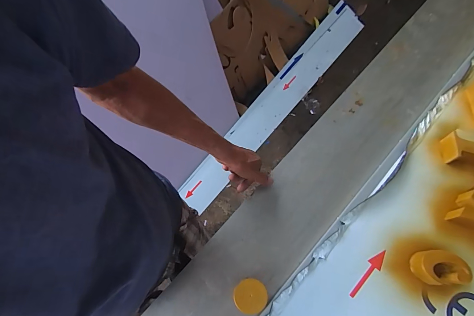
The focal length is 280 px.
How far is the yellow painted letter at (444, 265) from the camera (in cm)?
53.7
